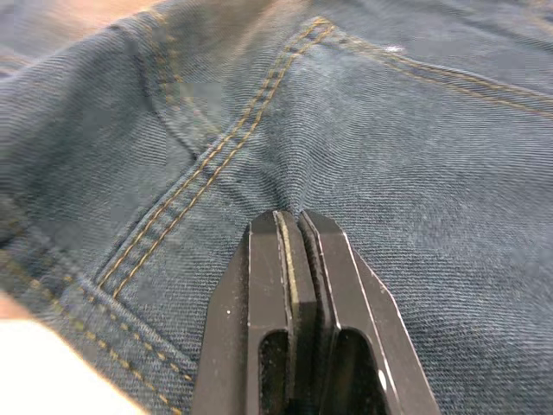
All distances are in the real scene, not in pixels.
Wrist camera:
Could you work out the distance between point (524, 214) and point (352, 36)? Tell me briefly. The distance is about 11.1 cm.
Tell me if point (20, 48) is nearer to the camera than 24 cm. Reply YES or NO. YES
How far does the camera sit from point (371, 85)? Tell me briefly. I'd estimate 13.5 cm.
